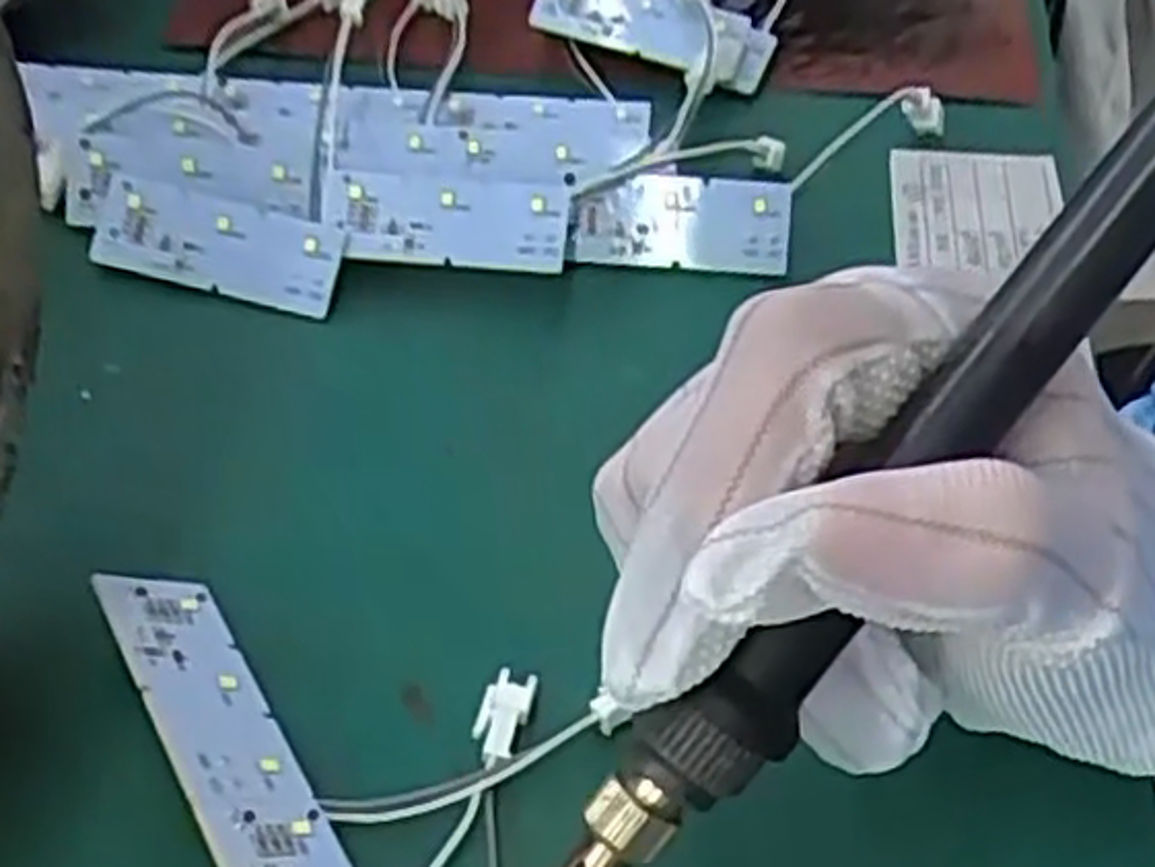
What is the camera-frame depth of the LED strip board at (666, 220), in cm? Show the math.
Edges: (575, 214), (790, 231)
True span across the line of sight ≈ 5.9 cm
Span in pixels = √((790 − 575)² + (231 − 214)²) = 216 px
Focal length ≈ 1320 px
Distance = focal length × true span / span in pixels = 1320 × 5.9 / 216 = 36.1 cm
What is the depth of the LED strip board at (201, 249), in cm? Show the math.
Edges: (99, 214), (339, 275)
True span across the line of sight ≈ 6.6 cm
Span in pixels = √((339 − 99)² + (275 − 214)²) = 248 px
Distance = focal length × true span / span in pixels = 1320 × 6.6 / 248 = 35.1 cm
